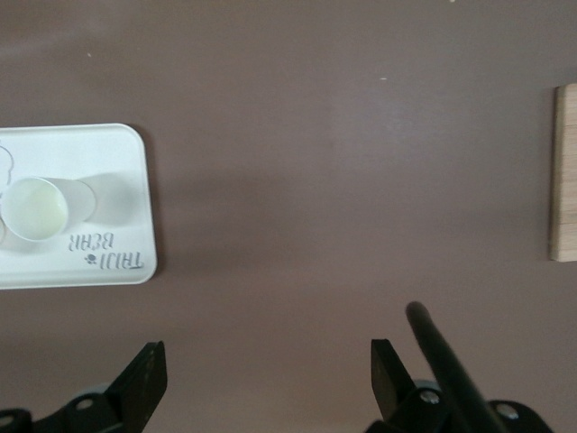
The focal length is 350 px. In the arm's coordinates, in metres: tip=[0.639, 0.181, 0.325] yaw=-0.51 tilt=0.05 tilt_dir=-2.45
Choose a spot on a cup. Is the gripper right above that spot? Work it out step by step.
Cup: pixel (41, 207)
Where the gripper would land: (284, 223)
Error right in the picture ≈ -0.313 m
Error up in the picture ≈ 0.030 m
Picture right, in the arm's axes = (cos(yaw), sin(yaw)) = (cos(-0.51), sin(-0.51)) = (0.873, -0.488)
Picture up, in the arm's axes = (-sin(yaw), cos(yaw)) = (0.488, 0.873)
Move = error right × picture right + error up × picture up = -0.313 × (0.873, -0.488) + 0.030 × (0.488, 0.873) = (-0.259, 0.179) m
Goal = tip + move = (0.639, 0.181) + (-0.259, 0.179) = (0.380, 0.360) m
Distance to move = √((-0.259)² + 0.179²) = 0.315 m
Lined up (within 0.02 m)? 0.315 ≥ 0.02, so no
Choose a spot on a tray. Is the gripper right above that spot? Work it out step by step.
Tray: pixel (109, 248)
Where the gripper would land: (284, 223)
Error right in the picture ≈ -0.246 m
Error up in the picture ≈ -0.033 m
Picture right, in the arm's axes = (cos(yaw), sin(yaw)) = (cos(-0.51), sin(-0.51)) = (0.873, -0.488)
Picture up, in the arm's axes = (-sin(yaw), cos(yaw)) = (0.488, 0.873)
Move = error right × picture right + error up × picture up = -0.246 × (0.873, -0.488) + (-0.033) × (0.488, 0.873) = (-0.231, 0.091) m
Goal = tip + move = (0.639, 0.181) + (-0.231, 0.091) = (0.408, 0.272) m
Distance to move = √((-0.231)² + 0.091²) = 0.248 m
Lined up (within 0.02 m)? 0.248 ≥ 0.02, so no
